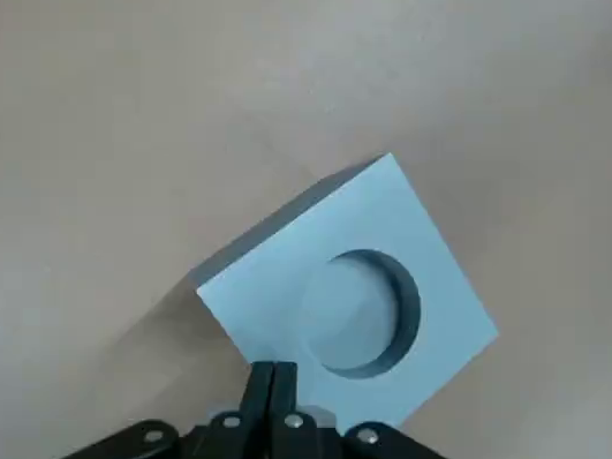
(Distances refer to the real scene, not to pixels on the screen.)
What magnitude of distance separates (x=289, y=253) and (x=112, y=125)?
0.12m

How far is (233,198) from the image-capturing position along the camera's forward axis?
23.5cm

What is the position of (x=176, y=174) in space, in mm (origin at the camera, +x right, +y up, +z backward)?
(-66, 28, -227)

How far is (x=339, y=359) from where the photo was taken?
180 millimetres

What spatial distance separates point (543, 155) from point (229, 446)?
0.900 ft

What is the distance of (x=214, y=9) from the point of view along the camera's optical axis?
0.765 feet

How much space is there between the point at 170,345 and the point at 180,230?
0.194ft

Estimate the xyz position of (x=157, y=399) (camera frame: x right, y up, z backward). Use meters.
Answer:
(-0.075, -0.086, -0.223)

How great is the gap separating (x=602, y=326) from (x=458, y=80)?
0.635ft

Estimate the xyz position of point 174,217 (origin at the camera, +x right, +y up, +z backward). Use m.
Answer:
(-0.067, 0.006, -0.227)

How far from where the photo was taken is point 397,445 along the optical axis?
3.83 inches

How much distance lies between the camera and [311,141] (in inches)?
9.73

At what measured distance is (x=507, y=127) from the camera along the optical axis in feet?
0.93

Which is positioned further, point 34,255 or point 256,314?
point 34,255

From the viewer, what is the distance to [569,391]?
11.61 inches

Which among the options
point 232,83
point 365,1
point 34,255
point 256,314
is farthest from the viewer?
point 365,1

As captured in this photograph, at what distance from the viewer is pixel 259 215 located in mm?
239

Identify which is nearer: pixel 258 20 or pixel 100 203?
pixel 100 203

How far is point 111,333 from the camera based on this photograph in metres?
0.22

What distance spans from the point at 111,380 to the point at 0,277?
71 millimetres

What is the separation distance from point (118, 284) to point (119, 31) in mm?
125

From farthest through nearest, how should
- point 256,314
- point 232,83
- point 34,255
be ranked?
point 232,83, point 34,255, point 256,314

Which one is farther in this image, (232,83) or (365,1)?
(365,1)
